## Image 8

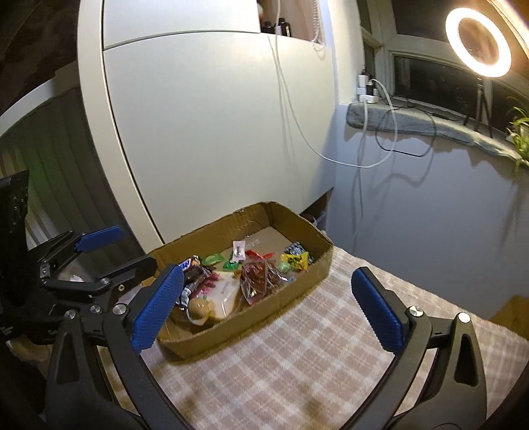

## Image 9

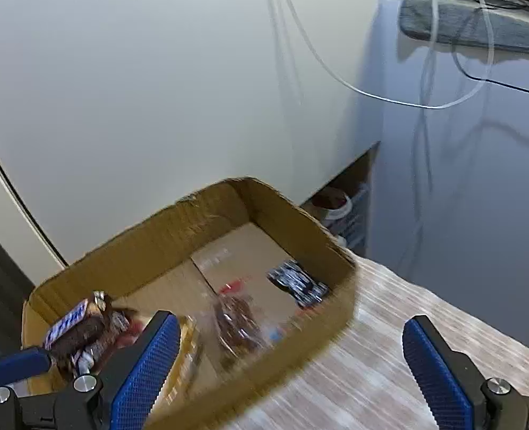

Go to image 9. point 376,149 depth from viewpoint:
71 cm
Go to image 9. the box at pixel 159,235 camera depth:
30 cm
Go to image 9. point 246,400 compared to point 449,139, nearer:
Point 246,400
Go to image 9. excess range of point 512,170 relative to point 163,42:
18 cm
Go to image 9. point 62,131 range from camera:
25 cm
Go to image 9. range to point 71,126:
26 cm
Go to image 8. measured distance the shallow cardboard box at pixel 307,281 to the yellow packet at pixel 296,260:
5 cm
